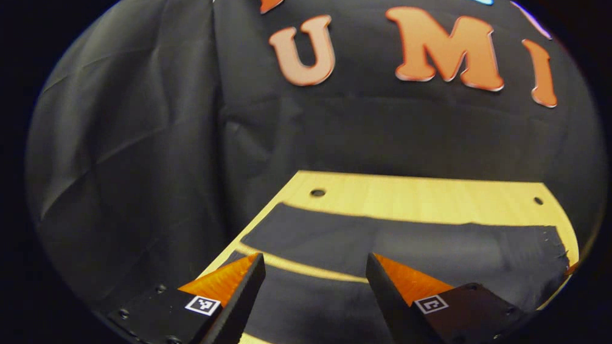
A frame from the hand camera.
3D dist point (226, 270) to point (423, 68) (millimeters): 741
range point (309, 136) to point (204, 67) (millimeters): 624
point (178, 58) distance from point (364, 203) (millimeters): 1006
